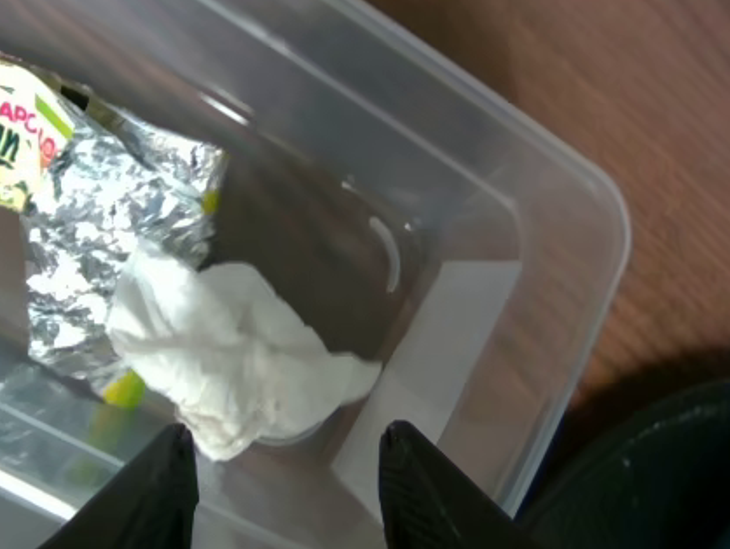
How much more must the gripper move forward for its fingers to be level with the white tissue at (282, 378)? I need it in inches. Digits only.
3.3
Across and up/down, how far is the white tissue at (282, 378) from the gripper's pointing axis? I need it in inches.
0.1 left and 2.0 down
